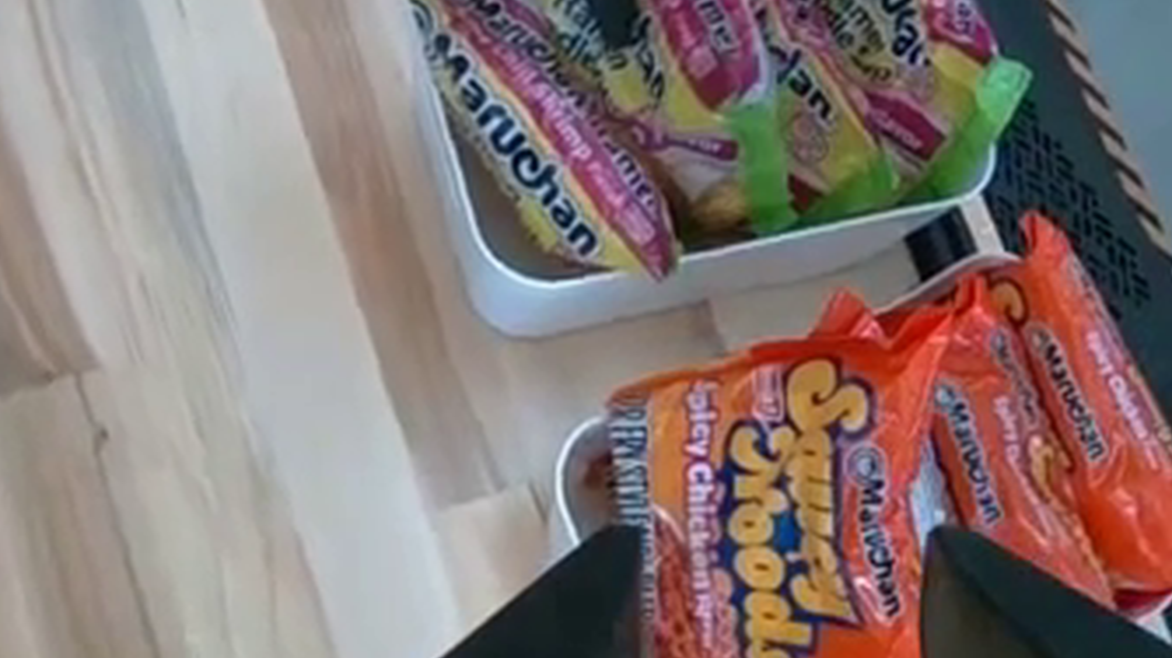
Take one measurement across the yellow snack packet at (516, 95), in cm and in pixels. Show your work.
Actual size ≈ 3.7 cm
Endpoints: (460, 132), (556, 69)
Apparent size = √((556 - 460)² + (132 - 69)²) = 115 px
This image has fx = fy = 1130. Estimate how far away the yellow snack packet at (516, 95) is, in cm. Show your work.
Distance from the camera = focal length · actual size / apparent size = 1130 · 3.7 / 115 = 36.4 cm
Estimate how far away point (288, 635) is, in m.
0.39
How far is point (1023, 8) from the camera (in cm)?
164.1
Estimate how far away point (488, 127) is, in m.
0.35
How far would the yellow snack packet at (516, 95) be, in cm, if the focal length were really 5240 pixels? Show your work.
Distance from the camera = focal length · actual size / apparent size = 5240 · 3.7 / 115 = 168.6 cm
